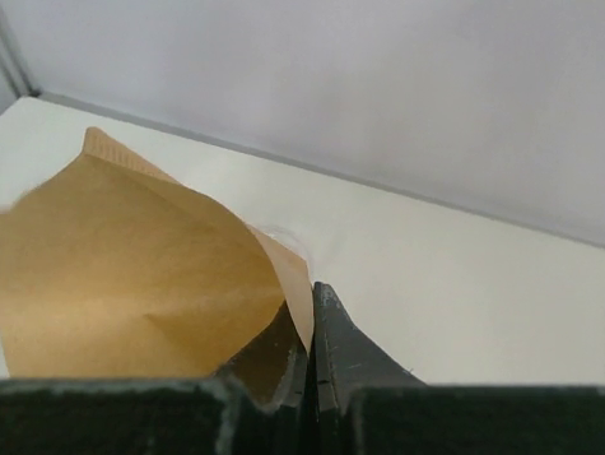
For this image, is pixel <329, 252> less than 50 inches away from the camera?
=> Yes.
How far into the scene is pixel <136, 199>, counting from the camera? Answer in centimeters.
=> About 14.3 centimeters.
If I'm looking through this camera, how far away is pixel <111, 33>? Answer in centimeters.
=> About 67.3 centimeters.
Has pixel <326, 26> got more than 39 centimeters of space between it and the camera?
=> Yes.
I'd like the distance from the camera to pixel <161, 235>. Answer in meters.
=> About 0.151 meters.
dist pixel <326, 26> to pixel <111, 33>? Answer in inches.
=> About 12.3 inches.
